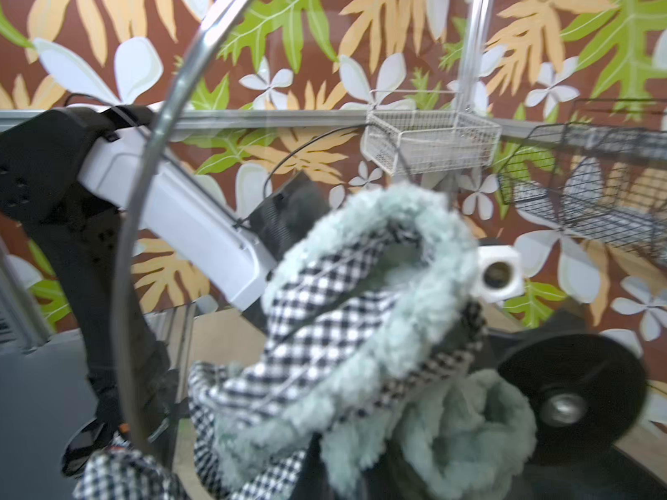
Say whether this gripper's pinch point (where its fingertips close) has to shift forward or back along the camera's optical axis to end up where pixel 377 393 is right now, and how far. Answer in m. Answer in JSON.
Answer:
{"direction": "back", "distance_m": 0.034}

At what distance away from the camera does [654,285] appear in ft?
1.43

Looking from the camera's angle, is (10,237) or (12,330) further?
(12,330)

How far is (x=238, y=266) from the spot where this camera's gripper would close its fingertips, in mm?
199

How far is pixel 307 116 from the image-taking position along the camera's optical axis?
599 mm

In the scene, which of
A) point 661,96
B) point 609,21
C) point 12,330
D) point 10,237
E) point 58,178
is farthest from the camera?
point 12,330

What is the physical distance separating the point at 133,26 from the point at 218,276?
1.535 ft

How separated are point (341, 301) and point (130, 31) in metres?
0.63

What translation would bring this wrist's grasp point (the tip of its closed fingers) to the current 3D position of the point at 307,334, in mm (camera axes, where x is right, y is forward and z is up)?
(-9, -35, 33)

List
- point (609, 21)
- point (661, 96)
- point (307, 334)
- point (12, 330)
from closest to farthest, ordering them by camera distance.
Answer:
point (307, 334) → point (661, 96) → point (609, 21) → point (12, 330)

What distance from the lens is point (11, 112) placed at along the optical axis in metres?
0.46

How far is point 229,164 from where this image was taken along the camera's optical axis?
60.9cm

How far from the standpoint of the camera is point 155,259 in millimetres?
646

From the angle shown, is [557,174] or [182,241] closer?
[182,241]

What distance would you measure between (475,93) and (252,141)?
56.4cm

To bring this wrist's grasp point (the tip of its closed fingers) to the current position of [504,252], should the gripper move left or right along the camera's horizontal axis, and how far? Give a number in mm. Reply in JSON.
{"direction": "right", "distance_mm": 118}

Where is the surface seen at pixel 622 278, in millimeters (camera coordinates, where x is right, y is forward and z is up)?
(508, 475, -48)

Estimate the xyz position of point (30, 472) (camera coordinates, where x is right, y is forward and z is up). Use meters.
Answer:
(-0.418, 0.402, -0.286)

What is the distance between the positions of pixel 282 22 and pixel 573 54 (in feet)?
1.77

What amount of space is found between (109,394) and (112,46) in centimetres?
50.1

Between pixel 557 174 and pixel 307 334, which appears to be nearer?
pixel 307 334

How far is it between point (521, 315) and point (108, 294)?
0.81 m

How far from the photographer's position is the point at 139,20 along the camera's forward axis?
47.0 cm

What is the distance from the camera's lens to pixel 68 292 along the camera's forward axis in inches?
12.26

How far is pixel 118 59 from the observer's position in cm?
48.0

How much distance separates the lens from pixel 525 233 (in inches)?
24.95

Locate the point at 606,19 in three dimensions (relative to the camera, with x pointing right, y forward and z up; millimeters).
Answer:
(444, 439, 349)
